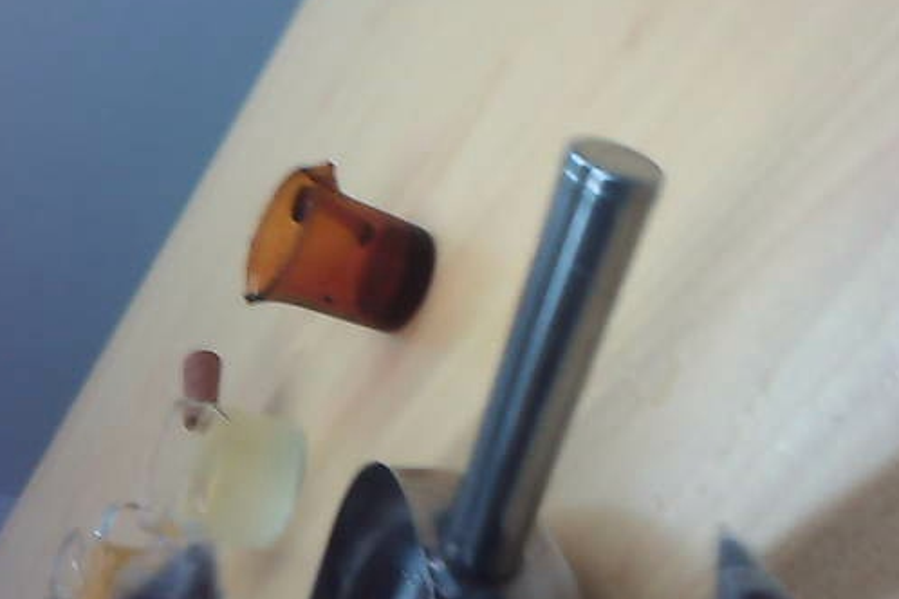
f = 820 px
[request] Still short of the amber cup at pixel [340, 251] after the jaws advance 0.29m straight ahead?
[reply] No.
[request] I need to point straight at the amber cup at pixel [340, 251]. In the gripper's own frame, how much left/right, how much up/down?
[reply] 7.7cm to the left, 9.6cm down.
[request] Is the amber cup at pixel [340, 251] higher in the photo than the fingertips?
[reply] Yes.
